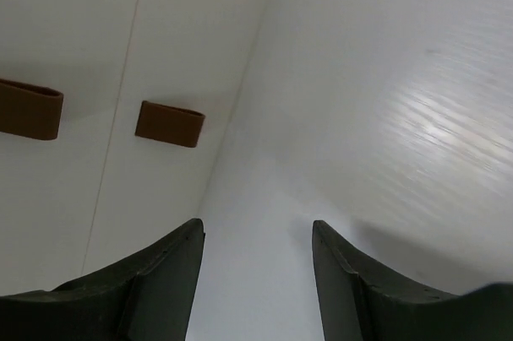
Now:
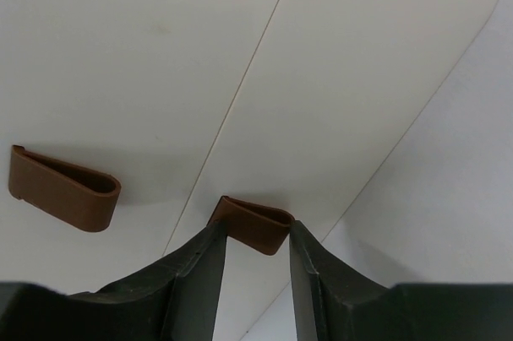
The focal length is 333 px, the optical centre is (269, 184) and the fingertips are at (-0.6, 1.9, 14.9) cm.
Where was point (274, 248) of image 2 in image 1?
[194, 141]
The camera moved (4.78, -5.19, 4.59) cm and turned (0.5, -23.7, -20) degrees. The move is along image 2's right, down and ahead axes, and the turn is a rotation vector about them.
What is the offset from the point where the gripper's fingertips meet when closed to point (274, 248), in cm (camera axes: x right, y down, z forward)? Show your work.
Match in image 1: (194, 141)
Lens distortion: small
Corrected for the turn = (194, 141) rotated by (-0.5, 23.7, 20) degrees = (350, 145)
Shift in y = 145 - 248 = -103 px
Pixels from centre = 145 - 184 = -39 px
Depth = (focal length * move down - pixels from centre * move ahead) / shift = (333 * (-5.19) - (-39) * 4.59) / (-103) = (-1728.27 - (-179.01)) / (-103) = -1549.26 / (-103) = 15.0 cm
Right of the camera = (x - centre x) * depth / focal length = (274 - 269) * 15.0 / 333 = 0.2 cm
Down from the camera = (y - centre y) * depth / focal length = (248 - 184) * 15.0 / 333 = 2.9 cm
Offset = (right, down, depth) - fingertips = (0.2, 2.9, 15.0) - (-0.6, 1.9, 14.9) = (0.8, 1.0, 0.1) cm
Is that point where the fingertips would close? yes
